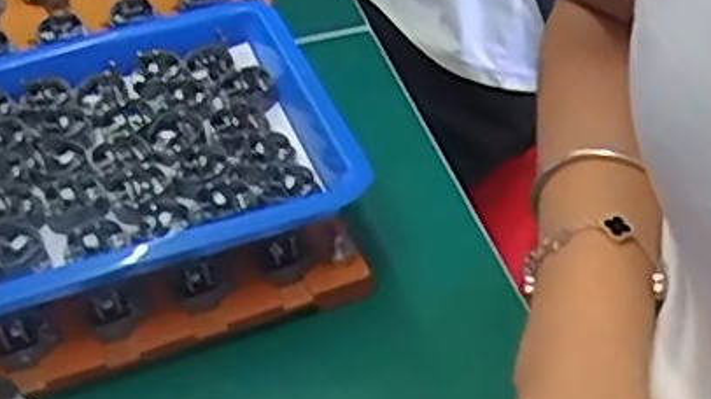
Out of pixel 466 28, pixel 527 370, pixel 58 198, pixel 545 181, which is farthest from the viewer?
pixel 466 28

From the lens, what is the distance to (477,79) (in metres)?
0.801

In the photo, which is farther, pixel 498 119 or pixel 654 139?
pixel 498 119

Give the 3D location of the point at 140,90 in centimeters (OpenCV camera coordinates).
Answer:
(-11.0, -5.6, 49.8)

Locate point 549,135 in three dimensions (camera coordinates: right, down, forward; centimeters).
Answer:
(8.2, -2.7, 41.4)

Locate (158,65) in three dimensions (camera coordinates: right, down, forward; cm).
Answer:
(-10.2, -6.9, 50.5)

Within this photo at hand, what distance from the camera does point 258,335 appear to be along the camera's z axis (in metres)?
0.440

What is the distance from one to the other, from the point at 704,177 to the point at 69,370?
28.4 centimetres

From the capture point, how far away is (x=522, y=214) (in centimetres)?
90.1

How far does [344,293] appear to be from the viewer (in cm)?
44.9

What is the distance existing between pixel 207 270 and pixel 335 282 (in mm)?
58

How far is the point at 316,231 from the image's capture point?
44.6 centimetres

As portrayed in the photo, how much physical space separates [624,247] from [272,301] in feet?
0.539

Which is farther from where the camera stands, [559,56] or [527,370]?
[559,56]

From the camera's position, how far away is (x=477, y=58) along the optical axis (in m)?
0.790

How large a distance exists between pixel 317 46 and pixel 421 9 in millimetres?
226

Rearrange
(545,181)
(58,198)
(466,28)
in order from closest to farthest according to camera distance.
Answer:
(545,181) → (58,198) → (466,28)

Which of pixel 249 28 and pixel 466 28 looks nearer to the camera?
pixel 249 28

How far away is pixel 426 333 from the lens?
1.469 feet

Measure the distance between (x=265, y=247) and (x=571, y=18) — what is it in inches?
6.61

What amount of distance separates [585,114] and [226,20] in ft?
0.700

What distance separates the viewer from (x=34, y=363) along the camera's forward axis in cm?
41.7

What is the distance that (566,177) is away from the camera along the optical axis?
0.379m
